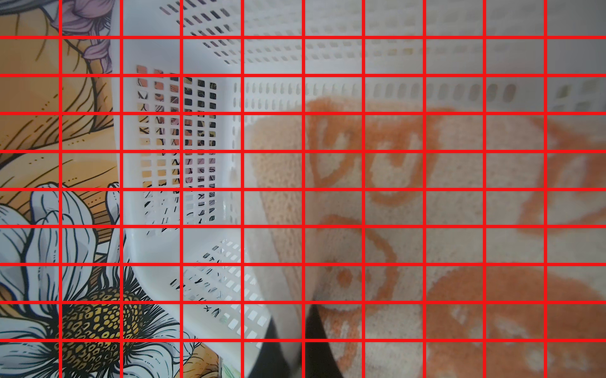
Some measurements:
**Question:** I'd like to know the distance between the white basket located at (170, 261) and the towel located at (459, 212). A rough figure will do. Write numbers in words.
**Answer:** Twenty-five centimetres.

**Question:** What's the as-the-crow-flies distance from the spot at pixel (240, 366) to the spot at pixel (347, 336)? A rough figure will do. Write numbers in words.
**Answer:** Thirteen centimetres.

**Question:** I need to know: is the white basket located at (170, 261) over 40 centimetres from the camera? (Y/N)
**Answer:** N.

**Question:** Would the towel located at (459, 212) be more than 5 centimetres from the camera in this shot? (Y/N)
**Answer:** Y.

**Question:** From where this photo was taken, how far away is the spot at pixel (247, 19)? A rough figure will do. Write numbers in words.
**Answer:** Fifteen centimetres.

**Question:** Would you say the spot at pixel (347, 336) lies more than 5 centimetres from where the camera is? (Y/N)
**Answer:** Y.

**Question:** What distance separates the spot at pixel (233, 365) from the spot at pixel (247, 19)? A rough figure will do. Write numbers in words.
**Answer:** Twenty-five centimetres.

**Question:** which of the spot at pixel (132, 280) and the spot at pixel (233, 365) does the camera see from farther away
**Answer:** The spot at pixel (132, 280).

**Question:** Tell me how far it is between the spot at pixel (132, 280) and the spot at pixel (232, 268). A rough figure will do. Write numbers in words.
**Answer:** Fourteen centimetres.

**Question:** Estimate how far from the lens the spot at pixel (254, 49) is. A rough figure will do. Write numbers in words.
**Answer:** Nineteen centimetres.

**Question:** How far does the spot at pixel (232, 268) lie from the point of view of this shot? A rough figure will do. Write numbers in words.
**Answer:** Twenty-four centimetres.

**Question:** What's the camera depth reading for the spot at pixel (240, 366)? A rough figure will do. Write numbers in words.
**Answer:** Seventeen centimetres.

